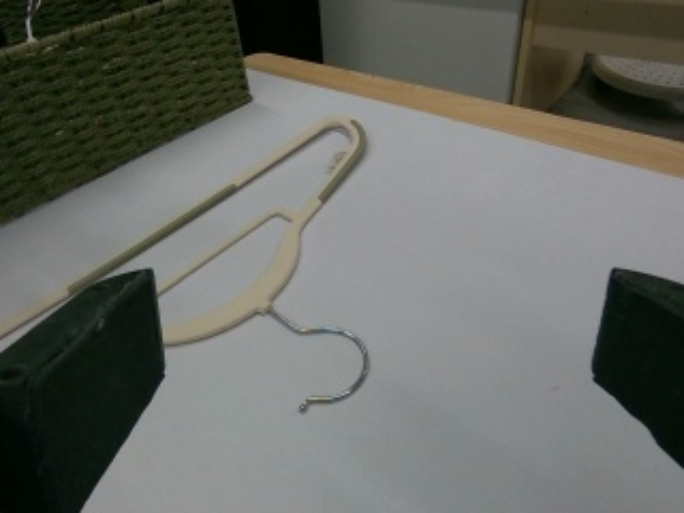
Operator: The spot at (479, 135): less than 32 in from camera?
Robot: yes
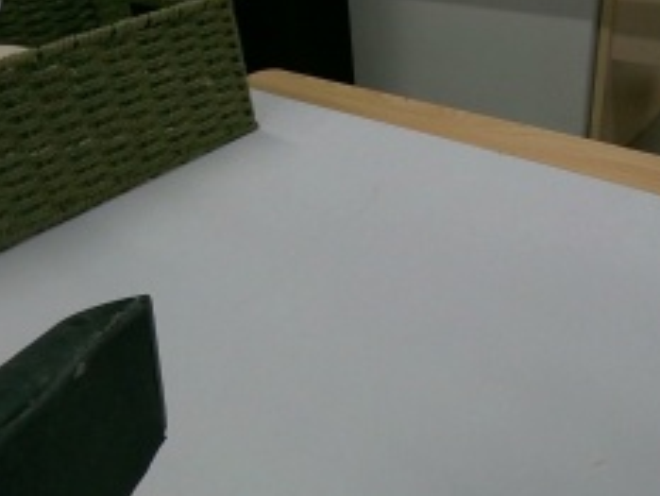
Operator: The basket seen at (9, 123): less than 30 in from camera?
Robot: yes
